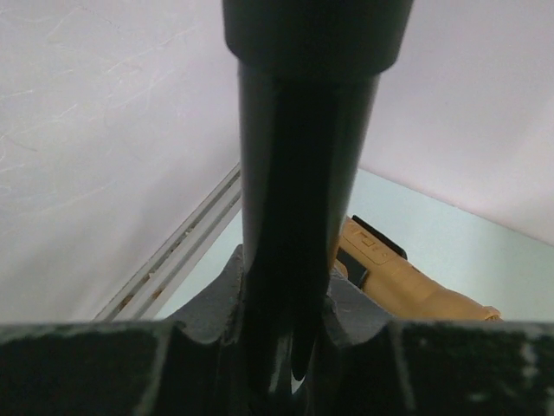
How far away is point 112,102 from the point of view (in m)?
0.343

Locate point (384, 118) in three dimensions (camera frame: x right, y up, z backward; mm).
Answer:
(170, 141, -578)

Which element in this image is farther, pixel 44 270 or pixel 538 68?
pixel 538 68

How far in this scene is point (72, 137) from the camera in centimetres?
31.7

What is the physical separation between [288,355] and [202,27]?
1.349 feet

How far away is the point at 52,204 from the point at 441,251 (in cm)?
49.1

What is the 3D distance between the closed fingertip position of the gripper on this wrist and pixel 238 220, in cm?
39.0

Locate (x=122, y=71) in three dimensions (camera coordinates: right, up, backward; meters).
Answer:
(-0.138, 0.122, -0.337)

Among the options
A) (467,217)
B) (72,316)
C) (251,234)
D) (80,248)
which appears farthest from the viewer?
(467,217)

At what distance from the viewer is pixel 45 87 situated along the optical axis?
0.906 feet

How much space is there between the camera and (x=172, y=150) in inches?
18.35

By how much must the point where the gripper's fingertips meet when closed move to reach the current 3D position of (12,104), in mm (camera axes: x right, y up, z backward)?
(-185, 89, -110)

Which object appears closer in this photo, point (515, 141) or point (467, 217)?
point (515, 141)

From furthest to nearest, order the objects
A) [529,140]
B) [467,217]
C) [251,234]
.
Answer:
[467,217] → [529,140] → [251,234]

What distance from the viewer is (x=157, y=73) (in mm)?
381

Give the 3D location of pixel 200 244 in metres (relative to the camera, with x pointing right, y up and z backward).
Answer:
(-0.106, -0.051, -0.525)

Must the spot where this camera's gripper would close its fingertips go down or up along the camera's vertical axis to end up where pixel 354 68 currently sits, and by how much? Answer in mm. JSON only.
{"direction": "up", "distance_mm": 38}

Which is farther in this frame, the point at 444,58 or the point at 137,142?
the point at 444,58

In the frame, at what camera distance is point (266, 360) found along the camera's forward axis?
0.097 metres

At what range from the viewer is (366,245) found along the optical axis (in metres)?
0.211

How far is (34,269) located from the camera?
1.107ft

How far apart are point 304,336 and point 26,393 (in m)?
0.069

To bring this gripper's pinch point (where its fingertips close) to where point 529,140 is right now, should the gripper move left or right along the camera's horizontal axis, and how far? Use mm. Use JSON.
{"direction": "right", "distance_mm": 348}

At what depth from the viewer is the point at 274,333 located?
3.54 inches

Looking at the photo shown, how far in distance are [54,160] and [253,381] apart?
284mm

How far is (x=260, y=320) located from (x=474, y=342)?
0.199 feet
